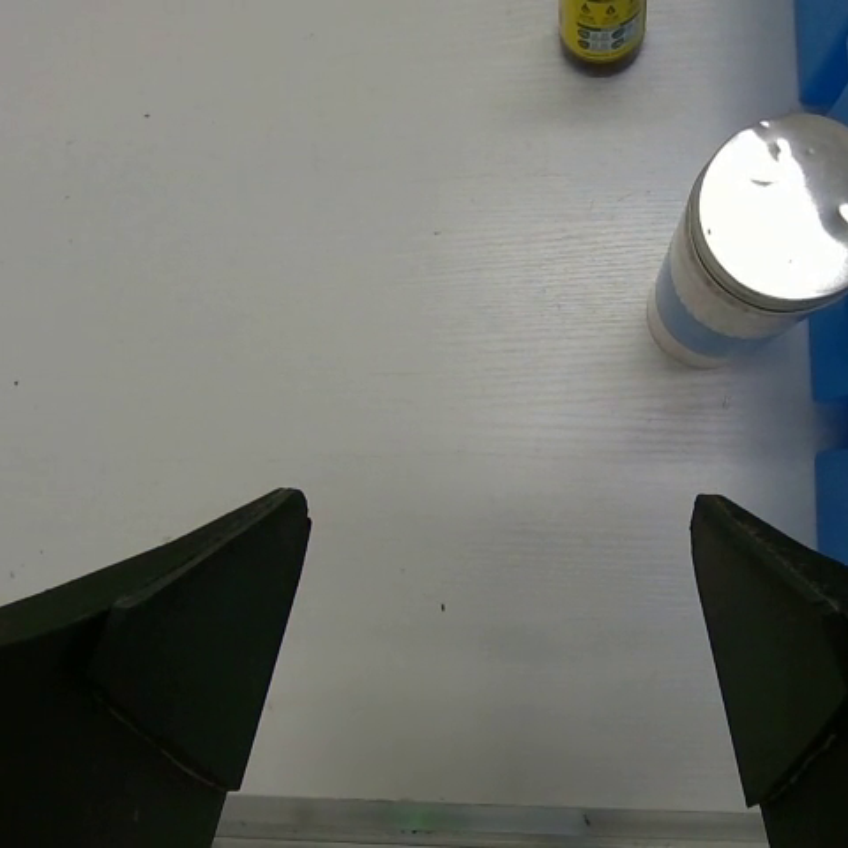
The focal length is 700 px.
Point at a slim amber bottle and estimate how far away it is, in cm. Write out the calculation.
Location: (601, 30)
Endpoints: (560, 37), (643, 37)
Apparent size = 643 − 560 = 83 px
True size ≈ 4.1 cm
Distance from the camera = focal length × true size ÷ apparent size = 700 × 4.1 ÷ 83 = 34.6 cm
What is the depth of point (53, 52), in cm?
39.1
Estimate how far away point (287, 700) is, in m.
0.361
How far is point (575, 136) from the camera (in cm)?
36.0
